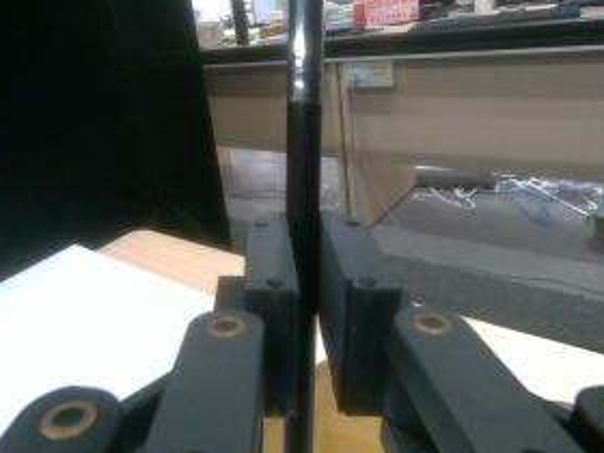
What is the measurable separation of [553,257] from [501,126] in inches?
19.68

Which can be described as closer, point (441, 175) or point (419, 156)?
point (419, 156)

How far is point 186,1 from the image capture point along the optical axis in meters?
1.176

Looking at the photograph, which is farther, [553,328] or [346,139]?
[346,139]

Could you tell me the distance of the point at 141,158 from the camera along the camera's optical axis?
131.6 centimetres

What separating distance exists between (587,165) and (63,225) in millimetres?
1385

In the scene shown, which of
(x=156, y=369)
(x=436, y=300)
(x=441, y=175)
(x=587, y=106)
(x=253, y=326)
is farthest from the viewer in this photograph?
(x=441, y=175)

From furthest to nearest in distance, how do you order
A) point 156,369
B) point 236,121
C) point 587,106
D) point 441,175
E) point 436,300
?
point 441,175, point 236,121, point 436,300, point 587,106, point 156,369

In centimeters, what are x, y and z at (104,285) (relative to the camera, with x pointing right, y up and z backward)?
(-20.7, -6.2, -47.4)

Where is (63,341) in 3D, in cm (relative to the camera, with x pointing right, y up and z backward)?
(-21.2, -10.3, -39.8)

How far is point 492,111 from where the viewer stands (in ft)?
4.366

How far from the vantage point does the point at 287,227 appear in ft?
0.320

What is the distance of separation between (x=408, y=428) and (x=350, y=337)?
0.016 m

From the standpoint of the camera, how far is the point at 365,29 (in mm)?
1538

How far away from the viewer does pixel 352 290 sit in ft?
0.249

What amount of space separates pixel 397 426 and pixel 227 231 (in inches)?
53.95

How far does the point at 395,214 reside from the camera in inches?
75.46

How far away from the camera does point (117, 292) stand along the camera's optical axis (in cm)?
46.0

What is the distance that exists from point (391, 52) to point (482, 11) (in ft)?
2.258

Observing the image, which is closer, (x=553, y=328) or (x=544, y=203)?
(x=553, y=328)

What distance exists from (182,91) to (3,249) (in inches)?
23.66

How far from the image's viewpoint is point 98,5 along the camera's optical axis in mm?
1153

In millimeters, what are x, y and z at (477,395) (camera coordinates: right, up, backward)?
(20, -20, -57)
